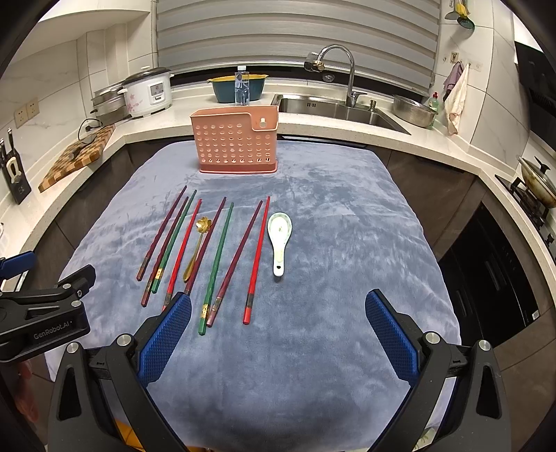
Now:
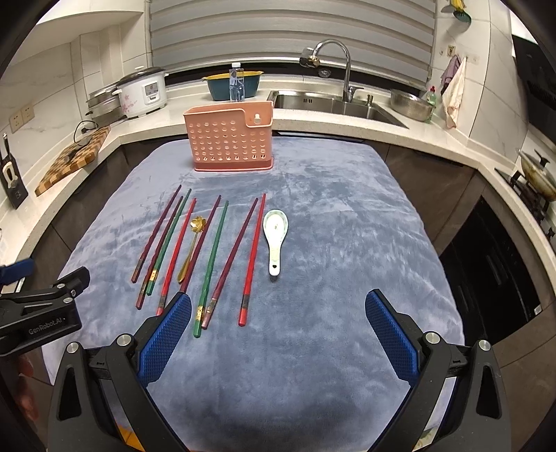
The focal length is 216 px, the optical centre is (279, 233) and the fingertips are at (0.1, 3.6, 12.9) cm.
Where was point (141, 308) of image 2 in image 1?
[146, 305]
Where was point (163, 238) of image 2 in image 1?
[169, 237]
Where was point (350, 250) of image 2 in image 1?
[351, 253]
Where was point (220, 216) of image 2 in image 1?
[225, 217]
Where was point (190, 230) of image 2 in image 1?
[196, 230]
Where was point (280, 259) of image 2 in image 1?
[284, 260]
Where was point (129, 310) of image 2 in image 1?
[133, 307]
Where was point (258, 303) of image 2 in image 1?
[261, 303]
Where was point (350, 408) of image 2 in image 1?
[350, 406]
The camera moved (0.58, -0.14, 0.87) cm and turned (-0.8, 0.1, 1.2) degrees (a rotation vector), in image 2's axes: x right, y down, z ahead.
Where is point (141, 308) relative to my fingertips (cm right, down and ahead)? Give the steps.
Same point in image 1: (146, 305)
Lens distortion: too large to triangulate
Depth ≈ 23.3 cm
Right of the camera ≈ -18.5 cm
Down from the camera ≈ 10.0 cm
Offset = (right, down, depth) - fingertips = (-18.5, 10.0, 23.3) - (0.1, 3.6, 12.9) = (-18.6, 6.4, 10.4) cm
Is that point where the fingertips would close? no
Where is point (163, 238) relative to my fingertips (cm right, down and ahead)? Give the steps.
Same point in image 1: (169, 237)
Lens distortion: too large to triangulate
Depth ≈ 31.6 cm
Right of the camera ≈ -18.8 cm
Down from the camera ≈ 0.8 cm
Offset = (right, down, depth) - fingertips = (-18.8, 0.8, 31.6) - (0.1, 3.6, 12.9) = (-18.9, -2.8, 18.7) cm
Is that point where the fingertips would close? no
